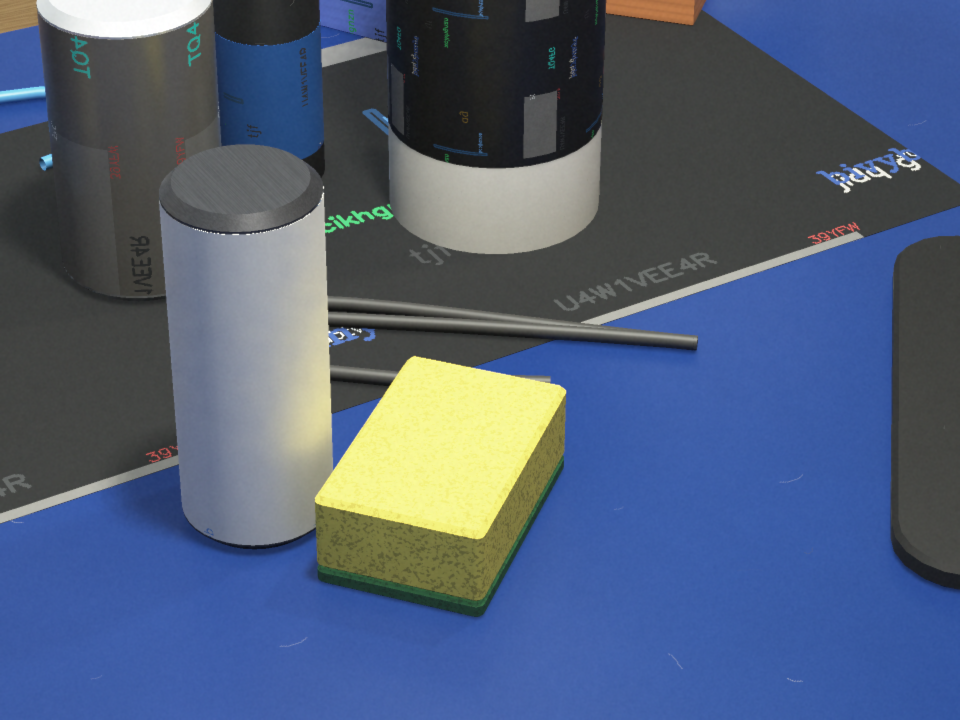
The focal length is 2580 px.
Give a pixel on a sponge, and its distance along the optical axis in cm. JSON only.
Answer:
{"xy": [441, 486], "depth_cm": 86.0}

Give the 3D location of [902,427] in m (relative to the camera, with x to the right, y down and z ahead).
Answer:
(0.153, 0.024, 0.933)

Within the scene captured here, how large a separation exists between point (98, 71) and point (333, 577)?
220 mm

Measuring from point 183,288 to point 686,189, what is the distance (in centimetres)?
32.1

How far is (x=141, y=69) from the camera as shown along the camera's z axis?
958mm

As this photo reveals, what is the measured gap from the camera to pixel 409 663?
840mm

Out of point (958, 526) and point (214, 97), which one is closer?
point (958, 526)

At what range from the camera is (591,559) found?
885 mm

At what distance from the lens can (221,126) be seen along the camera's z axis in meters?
1.080

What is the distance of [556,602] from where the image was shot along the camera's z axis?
34.09 inches

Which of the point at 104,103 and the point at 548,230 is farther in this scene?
the point at 548,230

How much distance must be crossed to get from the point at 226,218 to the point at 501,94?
221 millimetres

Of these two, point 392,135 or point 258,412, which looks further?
point 392,135

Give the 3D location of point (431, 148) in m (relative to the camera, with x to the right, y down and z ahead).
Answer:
(-0.019, -0.084, 1.031)

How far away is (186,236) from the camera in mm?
820

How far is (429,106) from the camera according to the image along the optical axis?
1020mm

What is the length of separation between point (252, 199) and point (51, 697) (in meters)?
0.172

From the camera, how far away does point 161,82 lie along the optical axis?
964mm
